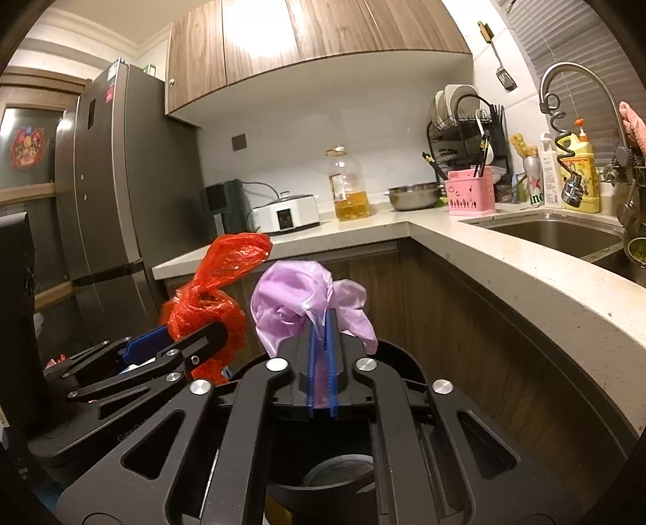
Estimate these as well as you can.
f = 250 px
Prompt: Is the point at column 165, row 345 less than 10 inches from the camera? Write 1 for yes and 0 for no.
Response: 1

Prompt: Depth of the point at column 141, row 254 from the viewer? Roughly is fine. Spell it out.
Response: Thirty-one inches

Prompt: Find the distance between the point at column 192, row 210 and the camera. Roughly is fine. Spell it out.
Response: Forty-six inches

